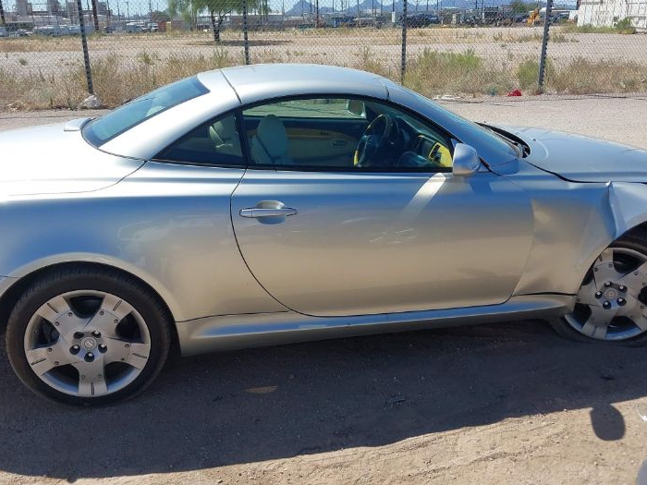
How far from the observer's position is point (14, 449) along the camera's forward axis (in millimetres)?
2960

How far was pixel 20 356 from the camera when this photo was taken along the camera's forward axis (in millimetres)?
3061

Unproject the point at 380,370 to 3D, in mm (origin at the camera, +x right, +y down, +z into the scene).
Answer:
(315, 712, 3584)

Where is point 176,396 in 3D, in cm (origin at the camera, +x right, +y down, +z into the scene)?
(-76, 80, 335)

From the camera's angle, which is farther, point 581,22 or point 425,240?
point 581,22

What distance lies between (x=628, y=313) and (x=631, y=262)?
301 mm

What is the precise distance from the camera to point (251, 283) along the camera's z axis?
10.4ft

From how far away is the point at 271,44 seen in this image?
21.5 metres

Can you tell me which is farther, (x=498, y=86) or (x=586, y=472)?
(x=498, y=86)

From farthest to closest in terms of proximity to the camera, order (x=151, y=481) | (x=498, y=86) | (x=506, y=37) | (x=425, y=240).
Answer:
(x=506, y=37) > (x=498, y=86) > (x=425, y=240) > (x=151, y=481)

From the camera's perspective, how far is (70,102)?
37.0 ft

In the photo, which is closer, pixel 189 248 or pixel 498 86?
pixel 189 248

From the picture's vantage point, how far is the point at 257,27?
518 inches

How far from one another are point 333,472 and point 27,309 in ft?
5.16

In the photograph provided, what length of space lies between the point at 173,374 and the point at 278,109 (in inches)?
63.2

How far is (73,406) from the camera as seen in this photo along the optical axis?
10.5ft

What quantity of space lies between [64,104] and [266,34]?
5.59 meters

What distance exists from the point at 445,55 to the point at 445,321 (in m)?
14.1

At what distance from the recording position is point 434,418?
10.4 feet

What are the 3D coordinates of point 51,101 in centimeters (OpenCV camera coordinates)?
(-478, -248, 1130)

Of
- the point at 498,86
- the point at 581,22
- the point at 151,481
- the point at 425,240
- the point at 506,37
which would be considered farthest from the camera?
the point at 581,22

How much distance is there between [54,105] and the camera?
1124 centimetres

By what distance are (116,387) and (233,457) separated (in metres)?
0.74
